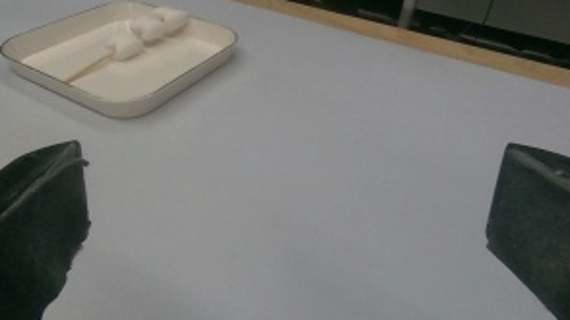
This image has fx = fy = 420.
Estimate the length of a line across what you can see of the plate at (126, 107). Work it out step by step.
True size: about 15.9 cm
Edge pixels: (40, 87), (221, 27)
Size in the image = sqrt((221 - 40)^2 + (87 - 27)^2) = 191 px
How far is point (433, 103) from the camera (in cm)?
32.1
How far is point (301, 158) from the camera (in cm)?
26.1
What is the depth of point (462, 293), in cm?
18.8
